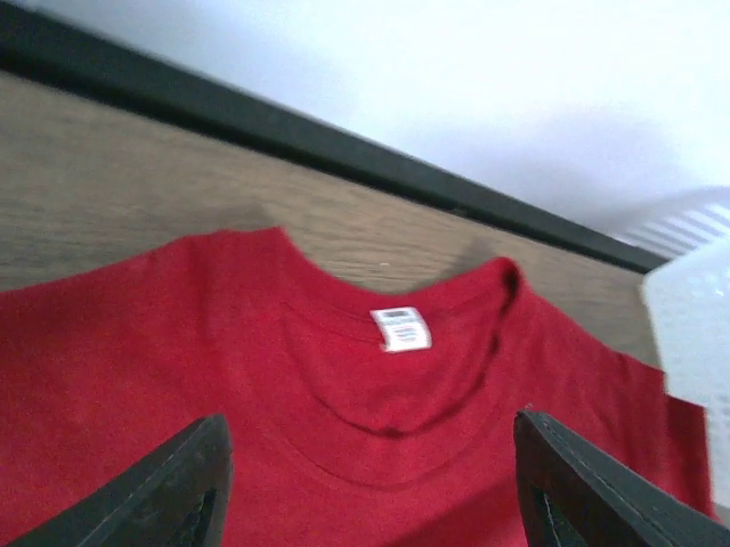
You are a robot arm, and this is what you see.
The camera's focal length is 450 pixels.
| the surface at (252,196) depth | 18.2 cm |
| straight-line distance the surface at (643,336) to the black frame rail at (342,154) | 33.0 cm |
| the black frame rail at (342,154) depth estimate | 24.1 cm |
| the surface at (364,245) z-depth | 21.5 cm |
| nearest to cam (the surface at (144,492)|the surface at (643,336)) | The surface at (144,492) |
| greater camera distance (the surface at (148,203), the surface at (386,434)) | The surface at (386,434) |
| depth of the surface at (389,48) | 20.0 cm |
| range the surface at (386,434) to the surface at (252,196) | 11.6 cm |
